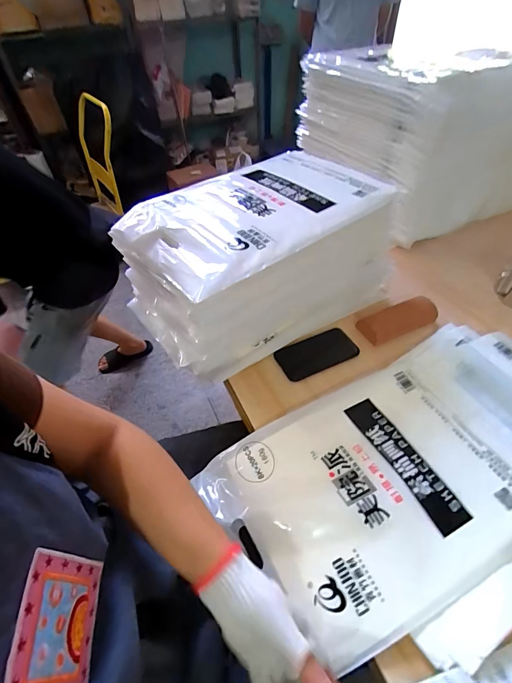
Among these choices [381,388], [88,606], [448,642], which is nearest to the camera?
[88,606]

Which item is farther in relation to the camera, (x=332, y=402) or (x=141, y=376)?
(x=141, y=376)

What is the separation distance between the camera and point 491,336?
0.643 m

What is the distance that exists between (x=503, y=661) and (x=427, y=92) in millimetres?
868

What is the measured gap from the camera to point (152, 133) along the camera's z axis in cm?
241.7

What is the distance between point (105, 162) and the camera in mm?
2006

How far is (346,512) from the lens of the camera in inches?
17.35

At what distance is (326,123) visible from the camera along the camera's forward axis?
0.913 metres

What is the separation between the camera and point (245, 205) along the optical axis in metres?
0.595

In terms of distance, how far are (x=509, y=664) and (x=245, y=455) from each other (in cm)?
35.8

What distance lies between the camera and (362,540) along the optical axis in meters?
0.423

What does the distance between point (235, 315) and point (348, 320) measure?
26.7 cm

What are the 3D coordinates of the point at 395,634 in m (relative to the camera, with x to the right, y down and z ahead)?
(0.150, 0.314, 0.367)

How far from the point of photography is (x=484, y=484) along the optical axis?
464 millimetres

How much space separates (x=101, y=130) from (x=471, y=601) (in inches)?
93.50

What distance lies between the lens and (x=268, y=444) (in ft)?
1.705

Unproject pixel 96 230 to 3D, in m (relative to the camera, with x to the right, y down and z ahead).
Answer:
(-0.449, -0.311, 0.962)

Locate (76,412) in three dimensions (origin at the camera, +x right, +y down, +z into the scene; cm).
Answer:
(-19.2, 7.6, 36.7)

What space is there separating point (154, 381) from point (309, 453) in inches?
48.16

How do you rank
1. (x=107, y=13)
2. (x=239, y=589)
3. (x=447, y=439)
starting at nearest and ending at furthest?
(x=239, y=589), (x=447, y=439), (x=107, y=13)

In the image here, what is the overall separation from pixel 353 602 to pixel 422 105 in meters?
0.836

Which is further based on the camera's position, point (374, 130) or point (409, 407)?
point (374, 130)

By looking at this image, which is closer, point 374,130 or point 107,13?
point 374,130
